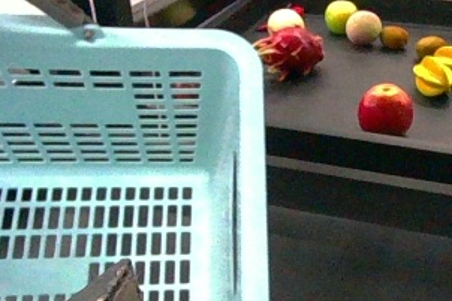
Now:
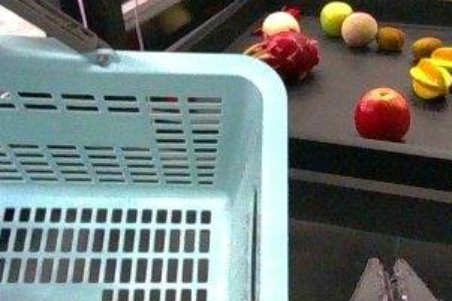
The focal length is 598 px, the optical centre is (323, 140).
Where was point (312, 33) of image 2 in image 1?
[316, 31]
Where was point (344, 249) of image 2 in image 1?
[346, 239]
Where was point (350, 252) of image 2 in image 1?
[352, 242]
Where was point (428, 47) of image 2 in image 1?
[432, 45]
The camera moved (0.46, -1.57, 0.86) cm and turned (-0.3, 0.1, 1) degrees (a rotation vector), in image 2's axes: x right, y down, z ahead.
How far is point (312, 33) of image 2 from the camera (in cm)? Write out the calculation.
Match in image 1: (316, 31)
Lens distortion: small
Corrected for the turn = (316, 31) rotated by (0.3, -0.1, -1) degrees = (313, 28)
Disparity in y = 28 - 33 = -5 px, too small to triangulate
Depth ≈ 142.4 cm
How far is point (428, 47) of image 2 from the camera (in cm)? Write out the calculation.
Match in image 1: (432, 45)
Lens distortion: small
Corrected for the turn = (432, 45) rotated by (0.3, -0.1, -1) degrees = (429, 40)
Disparity in y = 40 - 47 = -7 px, too small to triangulate
Depth ≈ 125.5 cm
